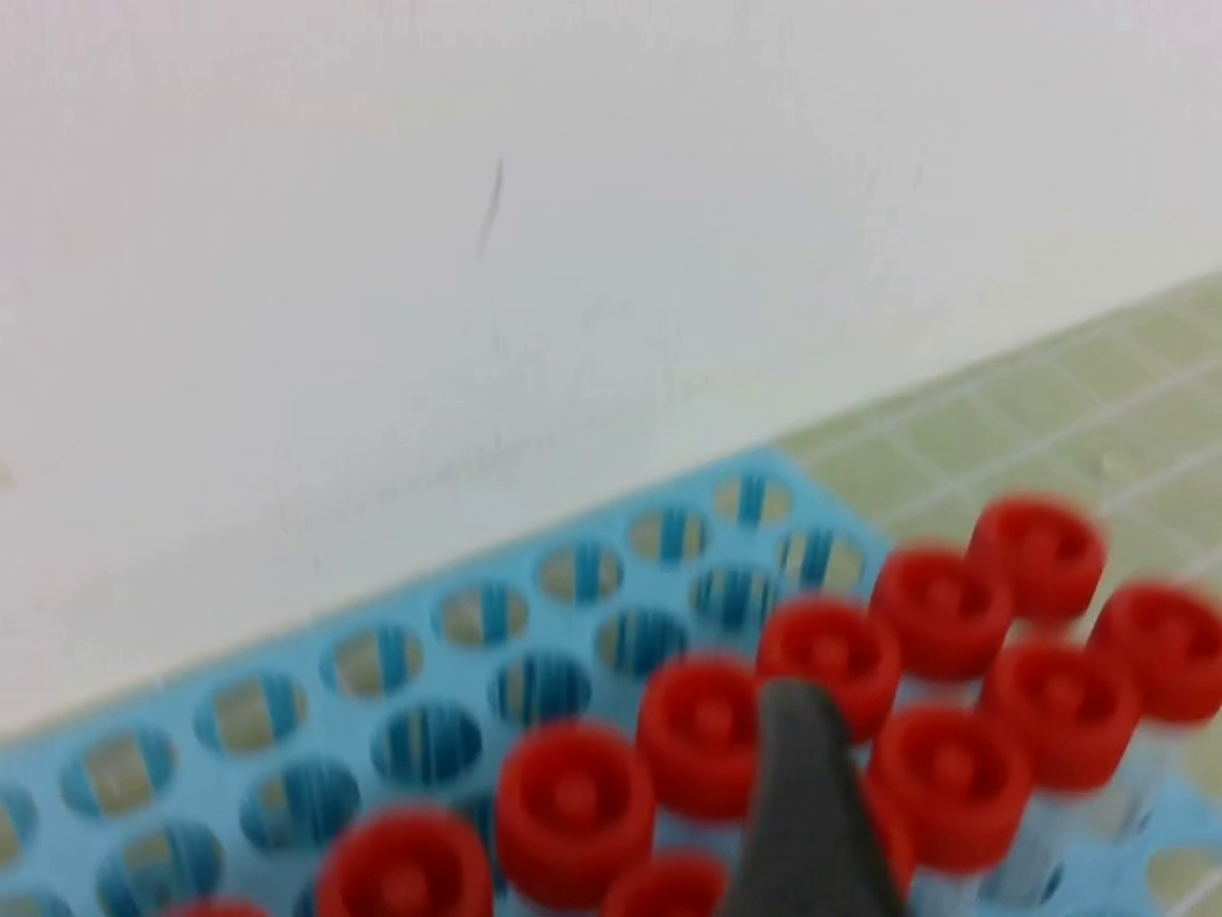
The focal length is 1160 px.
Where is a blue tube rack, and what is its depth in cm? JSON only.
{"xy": [214, 784], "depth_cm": 26.7}
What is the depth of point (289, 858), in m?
0.253
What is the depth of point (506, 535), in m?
0.405
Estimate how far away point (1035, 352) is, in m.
0.506
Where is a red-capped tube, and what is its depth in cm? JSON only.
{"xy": [413, 860], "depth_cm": 19.6}
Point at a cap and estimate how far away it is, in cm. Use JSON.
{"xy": [575, 793], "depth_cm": 20.3}
